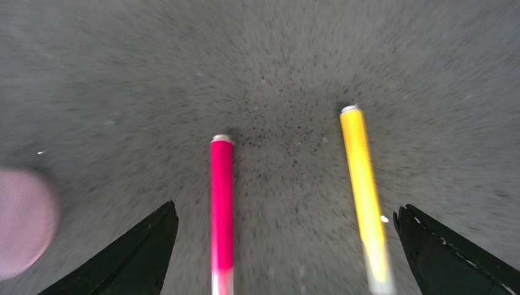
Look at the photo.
Say the depth of the pink pen.
1: 7.4 inches
2: 3.5 inches
=> 1
alignment move for the pink pen?
1: right: 1.4 inches, then down: 2.4 inches
2: left: 1.4 inches, then down: 2.4 inches
3: left: 1.4 inches, then up: 2.4 inches
4: right: 1.4 inches, then up: 2.4 inches
=> 2
